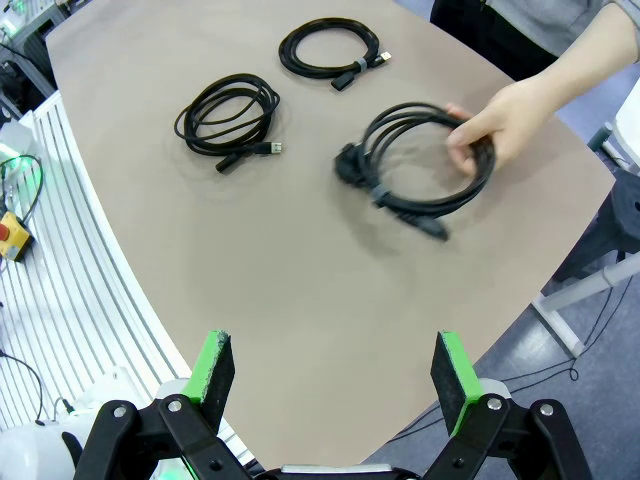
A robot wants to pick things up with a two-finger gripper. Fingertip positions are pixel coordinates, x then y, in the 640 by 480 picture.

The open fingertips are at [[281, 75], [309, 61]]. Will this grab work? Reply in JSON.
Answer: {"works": true}

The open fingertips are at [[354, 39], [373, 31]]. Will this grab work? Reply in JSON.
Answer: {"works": true}

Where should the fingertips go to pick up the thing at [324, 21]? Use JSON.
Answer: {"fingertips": [[273, 55], [301, 52]]}

